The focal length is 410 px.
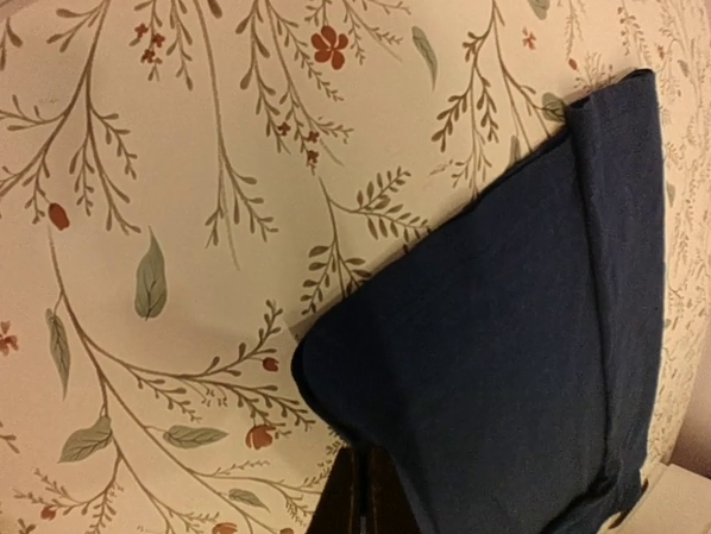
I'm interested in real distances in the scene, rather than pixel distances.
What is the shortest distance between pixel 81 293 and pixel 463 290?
145 millimetres

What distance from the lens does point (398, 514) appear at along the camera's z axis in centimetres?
6.5

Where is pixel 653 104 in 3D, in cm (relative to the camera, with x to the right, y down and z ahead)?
(19.2, -10.4, 19.8)

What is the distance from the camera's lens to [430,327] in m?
0.167

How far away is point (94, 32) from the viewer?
87 mm

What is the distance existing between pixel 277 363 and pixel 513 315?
0.386ft

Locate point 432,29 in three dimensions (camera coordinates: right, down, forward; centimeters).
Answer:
(2.9, -9.0, 13.4)

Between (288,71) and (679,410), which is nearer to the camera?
(288,71)

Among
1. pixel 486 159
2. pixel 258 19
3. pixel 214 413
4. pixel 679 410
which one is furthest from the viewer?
pixel 679 410

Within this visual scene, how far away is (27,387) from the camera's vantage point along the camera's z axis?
10.1 centimetres

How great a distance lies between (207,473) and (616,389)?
30.8 cm

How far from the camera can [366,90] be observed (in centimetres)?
13.0

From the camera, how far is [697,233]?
328mm

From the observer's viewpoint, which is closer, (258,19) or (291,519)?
(258,19)

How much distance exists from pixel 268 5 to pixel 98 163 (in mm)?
71

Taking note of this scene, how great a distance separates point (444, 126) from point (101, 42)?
123 mm

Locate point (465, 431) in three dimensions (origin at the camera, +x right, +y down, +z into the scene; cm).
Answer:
(5.9, 8.8, 20.0)

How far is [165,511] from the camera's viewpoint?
0.135m

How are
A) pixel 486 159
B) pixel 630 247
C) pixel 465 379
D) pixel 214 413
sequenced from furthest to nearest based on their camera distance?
pixel 630 247 → pixel 465 379 → pixel 486 159 → pixel 214 413

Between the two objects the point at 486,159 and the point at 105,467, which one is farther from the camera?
the point at 486,159

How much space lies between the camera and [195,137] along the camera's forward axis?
0.361 ft

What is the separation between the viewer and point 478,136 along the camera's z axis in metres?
0.156

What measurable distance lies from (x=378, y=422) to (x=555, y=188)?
140 mm
